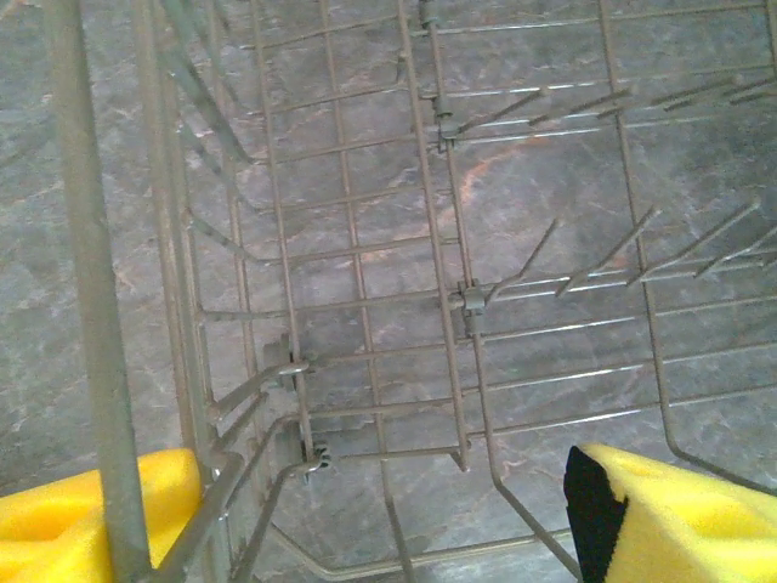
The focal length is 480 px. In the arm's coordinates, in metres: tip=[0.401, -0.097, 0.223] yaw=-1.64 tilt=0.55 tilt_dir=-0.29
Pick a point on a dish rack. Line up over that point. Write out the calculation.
Dish rack: pixel (468, 237)
Spot straight below the gripper: (348, 376)
Offset right in the picture ≈ 0.078 m
Offset up in the picture ≈ 0.090 m
Picture right, in the arm's axes = (cos(yaw), sin(yaw)) = (cos(-1.64), sin(-1.64)) = (-0.069, -0.998)
Picture up, in the arm's axes = (-sin(yaw), cos(yaw)) = (0.998, -0.069)
Move = offset right × picture right + offset up × picture up = 0.078 × (-0.069, -0.998) + 0.090 × (0.998, -0.069) = (0.084, -0.084) m
Target = tip + move = (0.401, -0.097) + (0.084, -0.084) = (0.485, -0.181) m
Length of the move = √(0.084² + (-0.084)²) = 0.119 m
Lined up to begin with (within 0.02 m)? 0.119 ≥ 0.02, so no
